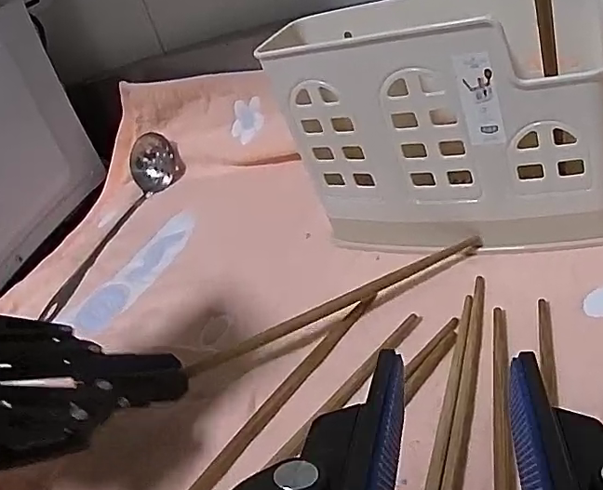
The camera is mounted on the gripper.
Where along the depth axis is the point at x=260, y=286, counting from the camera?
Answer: Roughly 392 millimeters.
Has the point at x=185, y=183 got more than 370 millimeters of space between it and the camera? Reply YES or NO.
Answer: YES
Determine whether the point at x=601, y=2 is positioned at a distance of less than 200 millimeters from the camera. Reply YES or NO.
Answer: NO
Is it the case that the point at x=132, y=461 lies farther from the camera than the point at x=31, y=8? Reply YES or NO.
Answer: NO
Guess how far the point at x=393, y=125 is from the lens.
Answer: Depth: 303 millimeters.
